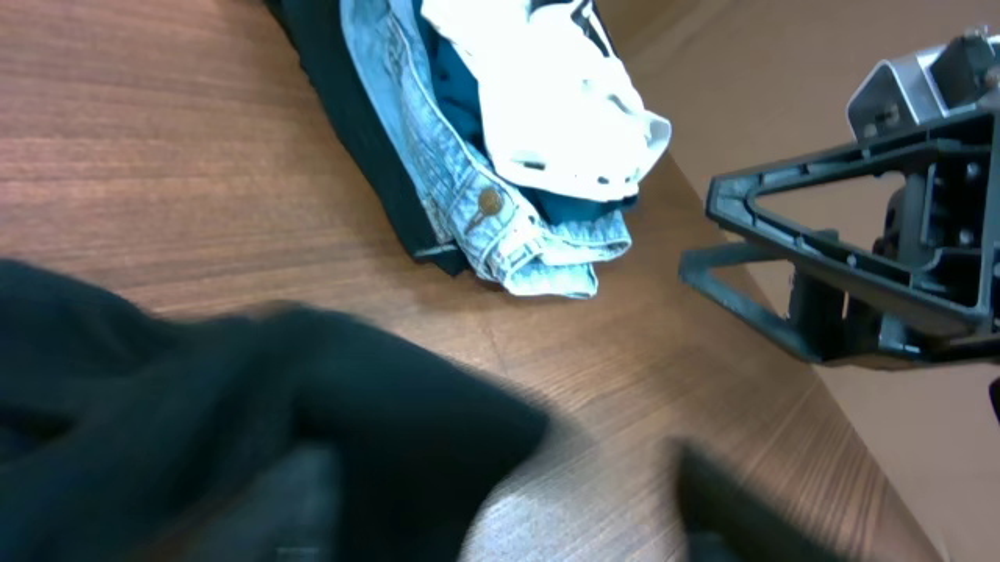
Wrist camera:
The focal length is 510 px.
lateral correction for the black garment at [352, 125]:
left 4.1 in
the black garment at [352, 125] ahead of fingertips along the approach axis:
11.8 in
required vertical fingertip shift to the black garment at [352, 125], wrist frame:
up 0.6 in
